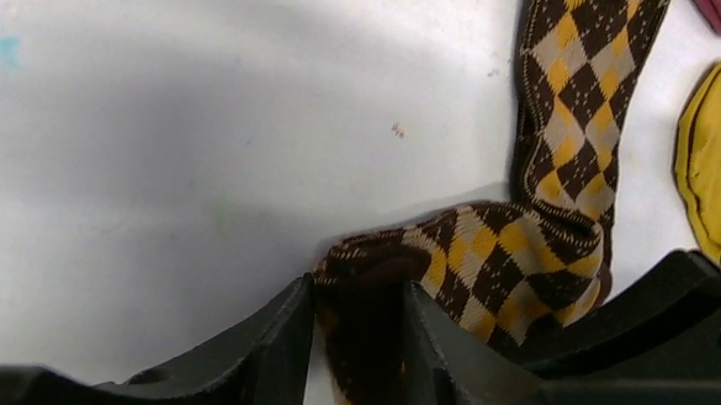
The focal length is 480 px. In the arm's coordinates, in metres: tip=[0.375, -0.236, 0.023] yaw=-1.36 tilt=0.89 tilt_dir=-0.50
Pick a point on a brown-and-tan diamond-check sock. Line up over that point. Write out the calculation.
Brown-and-tan diamond-check sock: pixel (574, 118)
Going straight down, the gripper lands at: (356, 289)
Gap right in the picture ≈ 0.099 m
Gap up in the picture ≈ 0.050 m
Picture right, in the arm's axes = (cos(yaw), sin(yaw)) = (cos(-1.36), sin(-1.36)) = (0.209, -0.978)
Picture up, in the arm's axes = (-sin(yaw), cos(yaw)) = (0.978, 0.209)
Move = gap right × picture right + gap up × picture up = 0.099 × (0.209, -0.978) + 0.050 × (0.978, 0.209) = (0.070, -0.086) m
Target = tip + move = (0.375, -0.236) + (0.070, -0.086) = (0.445, -0.322) m
Distance to move = √(0.070² + (-0.086)²) = 0.111 m
Lined up before the move (within 0.02 m)? 0.111 ≥ 0.02, so no
